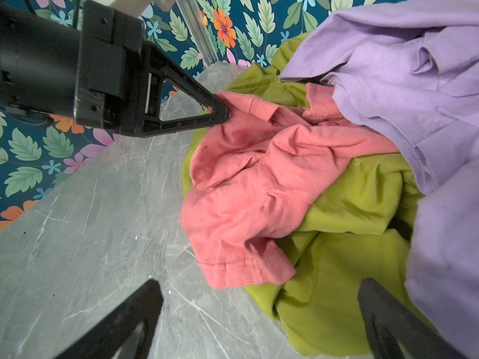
<question>Which way must the camera pan, left or right, for the olive-green cloth at <344, 246> to leave the frame without ever passing the middle?
A: left
B: right</question>
<answer>A</answer>
<question>From the point of view of a person staring straight into this camera, is the olive-green cloth at <344, 246> toward their left or right?
A: right
B: left</question>
<answer>B</answer>
<question>Suppose the photo fades out column by column, beginning on the right. Is the lilac cloth at <434, 80> gone before the middle of the picture?
A: no
B: yes</question>
<answer>B</answer>
